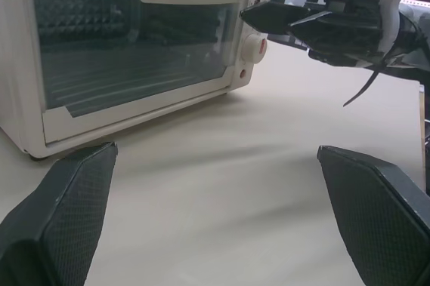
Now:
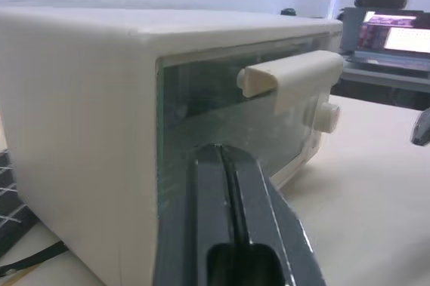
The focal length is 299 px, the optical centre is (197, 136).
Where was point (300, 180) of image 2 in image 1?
[226, 106]
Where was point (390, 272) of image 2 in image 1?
[264, 170]
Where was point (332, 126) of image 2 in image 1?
[255, 55]
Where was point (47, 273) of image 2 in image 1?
out of view
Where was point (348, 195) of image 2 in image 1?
[263, 120]
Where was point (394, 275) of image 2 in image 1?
[267, 173]
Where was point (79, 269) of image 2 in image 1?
[3, 137]
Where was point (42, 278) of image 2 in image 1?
out of view
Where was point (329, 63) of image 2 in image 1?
out of view
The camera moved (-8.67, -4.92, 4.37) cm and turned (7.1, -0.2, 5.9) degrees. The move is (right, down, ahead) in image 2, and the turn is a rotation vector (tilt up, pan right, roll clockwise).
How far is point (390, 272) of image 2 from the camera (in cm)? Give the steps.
Match in image 1: (264, 170)
Lens distortion: small
With the camera's turn undone = (264, 170) rotated by (-7.1, 0.2, -5.9) degrees = (272, 201)
Shift in x = 272 − 390 = -118 px
Pixels from centre = 272 − 197 = 75 px
Depth = (focal length × move right − pixels from centre × move ahead) ÷ shift = (299 × (-8.67) − 75 × 4.37) ÷ (-118) = (-2592.33 − 327.75) ÷ (-118) = -2920.08 ÷ (-118) = 24.7 cm
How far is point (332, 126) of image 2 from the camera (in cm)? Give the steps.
Match in image 1: (255, 55)
Lens distortion: small
With the camera's turn undone = (255, 55) rotated by (-7.1, 0.2, -5.9) degrees = (248, 88)
Shift in x = 248 − 332 = -84 px
Pixels from centre = 248 − 197 = 51 px
Depth = (focal length × move right − pixels from centre × move ahead) ÷ shift = (299 × (-8.67) − 51 × 4.37) ÷ (-84) = (-2592.33 − 222.87) ÷ (-84) = -2815.2 ÷ (-84) = 33.5 cm
